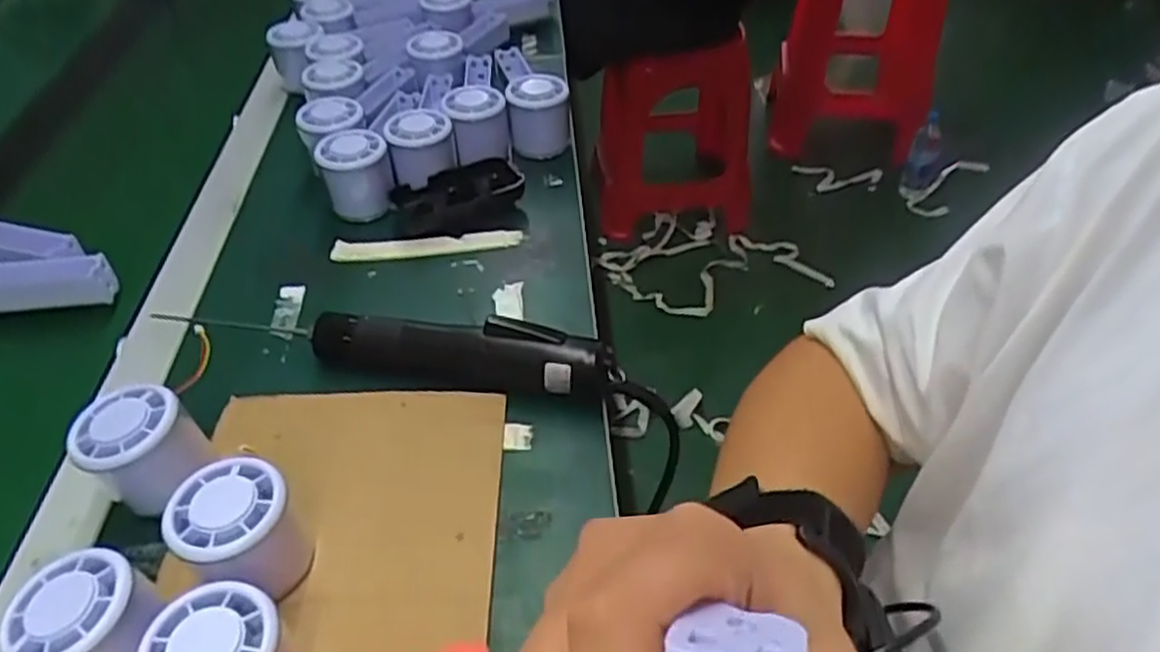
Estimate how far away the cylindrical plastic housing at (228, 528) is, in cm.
39.1
